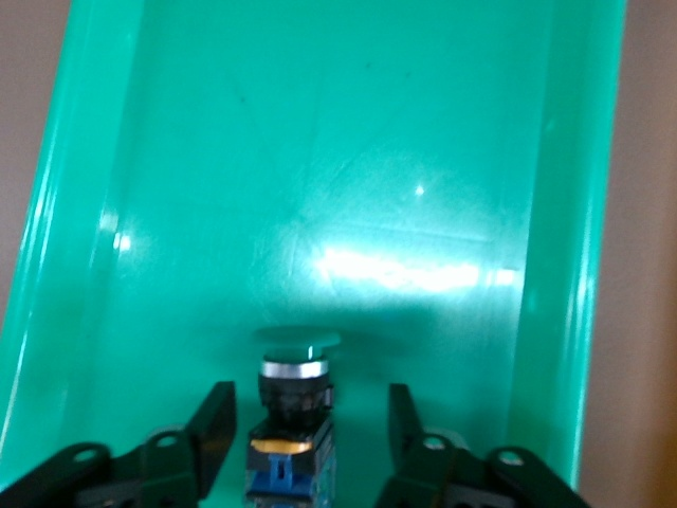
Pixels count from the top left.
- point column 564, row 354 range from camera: 161 millimeters
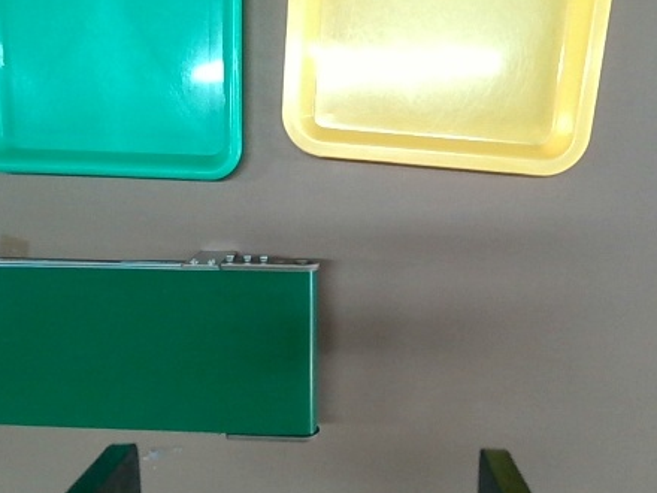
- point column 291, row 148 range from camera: 535 millimeters
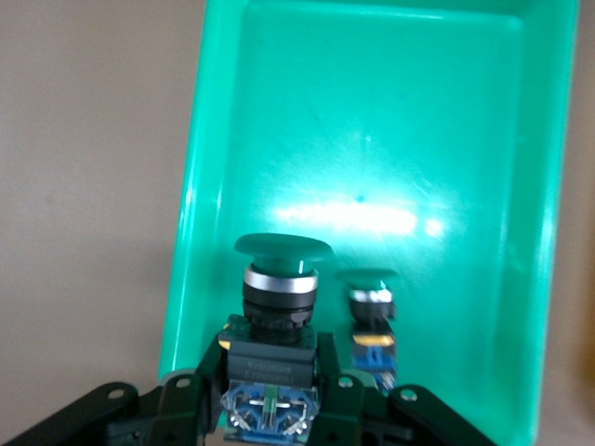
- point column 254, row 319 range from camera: 141 millimeters
